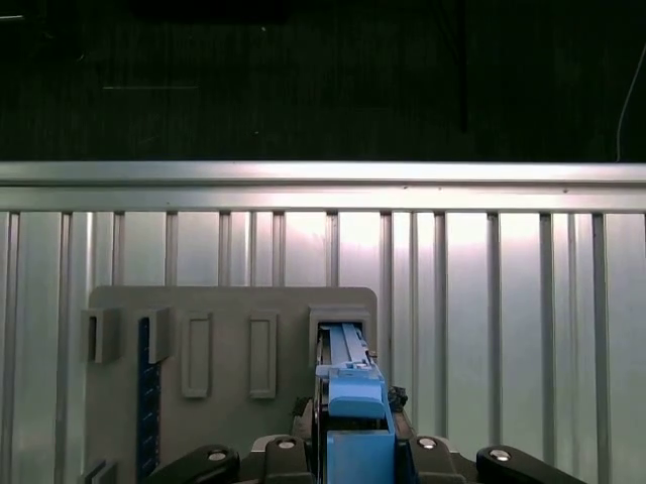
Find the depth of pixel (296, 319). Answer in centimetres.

About 28.3 cm.

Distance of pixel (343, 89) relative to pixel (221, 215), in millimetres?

About 921 mm.

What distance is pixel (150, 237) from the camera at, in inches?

About 11.5 in.

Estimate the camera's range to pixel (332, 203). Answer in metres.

About 0.295 m.

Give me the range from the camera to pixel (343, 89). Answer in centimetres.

About 110.6 cm.

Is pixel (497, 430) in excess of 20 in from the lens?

Nope.

